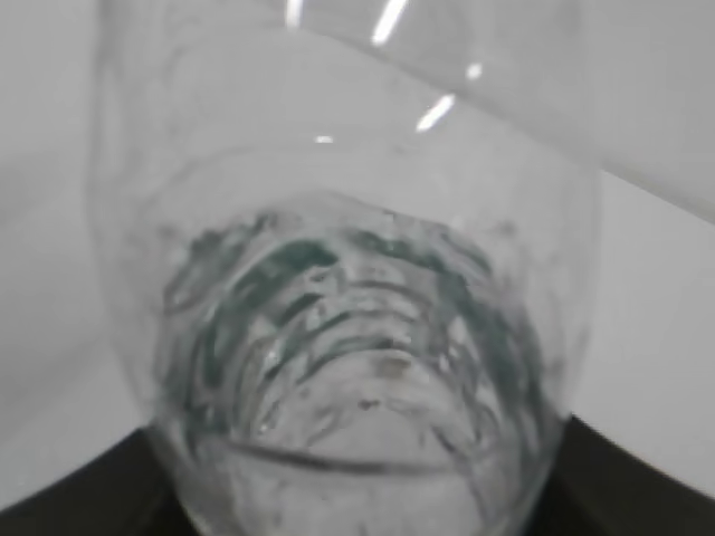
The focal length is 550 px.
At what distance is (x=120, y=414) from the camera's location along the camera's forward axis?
0.823 feet

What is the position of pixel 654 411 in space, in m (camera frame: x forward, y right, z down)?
(0.313, 0.166, 0.093)

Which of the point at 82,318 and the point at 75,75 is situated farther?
the point at 75,75

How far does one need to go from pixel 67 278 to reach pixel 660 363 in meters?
0.347

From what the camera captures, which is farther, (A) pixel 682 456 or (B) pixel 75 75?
(B) pixel 75 75

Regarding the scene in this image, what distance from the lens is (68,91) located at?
0.400 m

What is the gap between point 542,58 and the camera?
1.431ft

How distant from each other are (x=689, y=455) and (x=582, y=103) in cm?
27.0

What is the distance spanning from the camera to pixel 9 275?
0.939 ft

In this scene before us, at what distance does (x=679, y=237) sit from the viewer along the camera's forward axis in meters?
0.429

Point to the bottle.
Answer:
(348,336)

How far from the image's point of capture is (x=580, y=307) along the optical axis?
13.99 inches

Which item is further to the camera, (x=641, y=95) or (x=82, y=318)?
(x=641, y=95)

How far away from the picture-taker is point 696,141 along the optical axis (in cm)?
41.9

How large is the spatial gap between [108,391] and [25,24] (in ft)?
1.135

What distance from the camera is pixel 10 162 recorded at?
34.1 cm

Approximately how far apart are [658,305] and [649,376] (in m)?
0.064

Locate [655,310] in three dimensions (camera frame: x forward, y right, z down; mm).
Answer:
(367, 196, 42)
